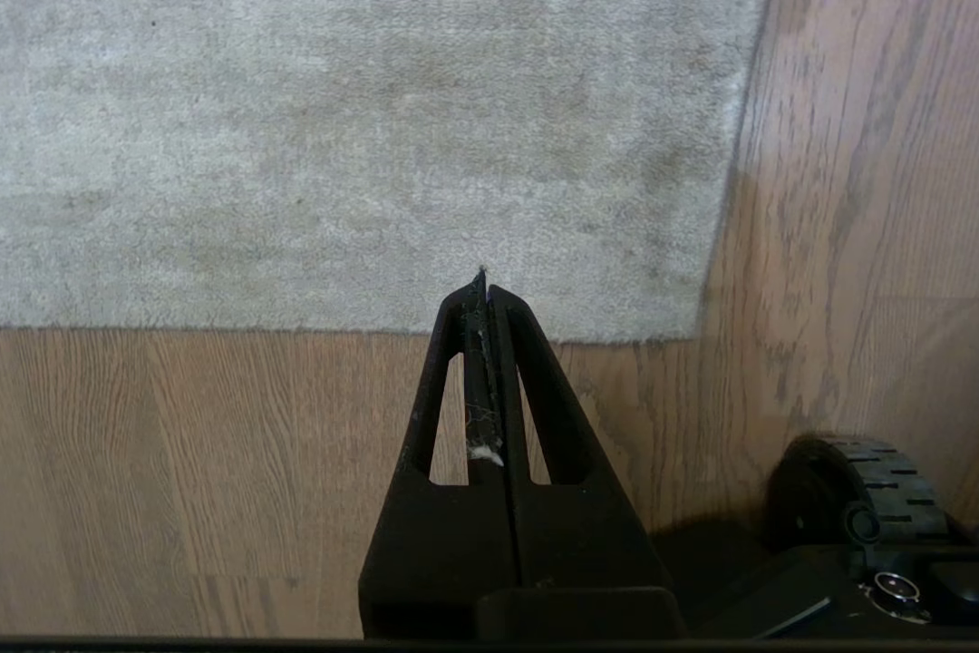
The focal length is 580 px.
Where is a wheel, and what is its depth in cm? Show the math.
Location: (837, 472)
Edges: (766, 493), (931, 487)
Span in pixels = √((931 − 766)² + (493 − 487)²) = 165 px
True span ≈ 13.4 cm
Distance = focal length × true span / span in pixels = 580 × 13.4 / 165 = 47.1 cm
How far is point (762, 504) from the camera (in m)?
0.574
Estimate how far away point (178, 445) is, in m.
0.573
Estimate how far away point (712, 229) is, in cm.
47.0
